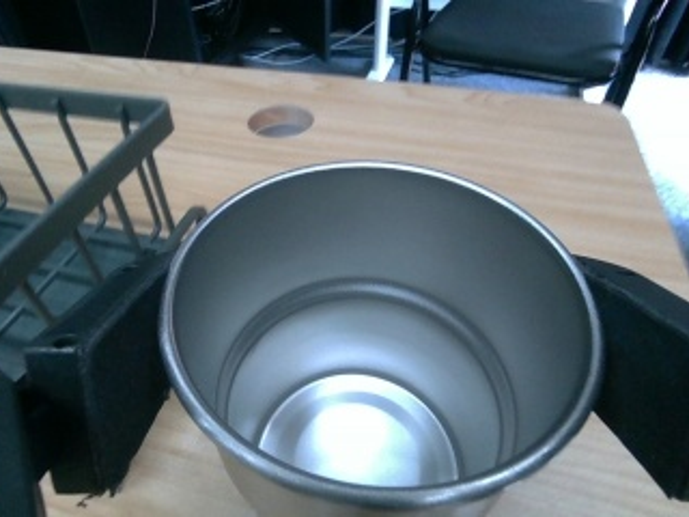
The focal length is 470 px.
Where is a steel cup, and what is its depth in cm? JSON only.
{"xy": [382, 345], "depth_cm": 13.5}
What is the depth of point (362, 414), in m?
0.13
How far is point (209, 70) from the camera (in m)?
0.43
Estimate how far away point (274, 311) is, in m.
0.12
